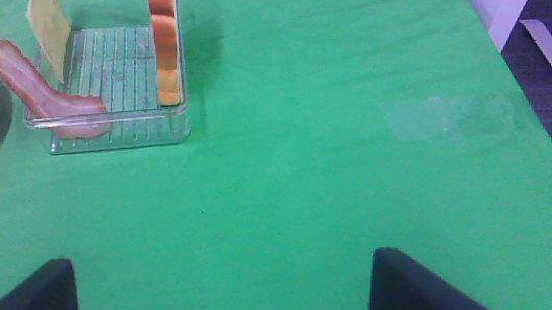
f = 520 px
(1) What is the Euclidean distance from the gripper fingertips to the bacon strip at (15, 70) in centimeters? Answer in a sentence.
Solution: The Euclidean distance from the gripper fingertips to the bacon strip at (15, 70) is 35.0cm.
